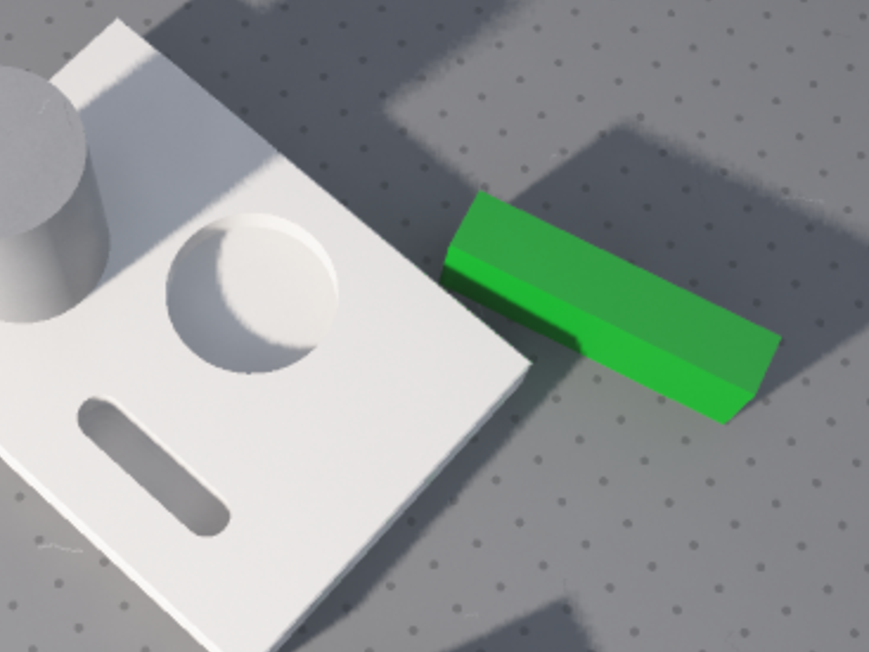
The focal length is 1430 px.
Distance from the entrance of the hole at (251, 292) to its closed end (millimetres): 7 mm
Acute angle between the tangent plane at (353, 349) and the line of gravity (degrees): 90°
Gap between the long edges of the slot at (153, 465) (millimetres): 9 mm
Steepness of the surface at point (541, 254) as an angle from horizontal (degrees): 0°
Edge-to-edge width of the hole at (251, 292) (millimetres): 36 mm
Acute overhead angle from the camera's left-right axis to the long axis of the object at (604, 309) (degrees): 26°
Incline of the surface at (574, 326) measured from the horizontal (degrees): 90°
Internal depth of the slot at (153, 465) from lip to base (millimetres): 7 mm
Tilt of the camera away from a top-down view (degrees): 22°
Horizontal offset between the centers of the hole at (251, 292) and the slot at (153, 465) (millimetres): 42 mm
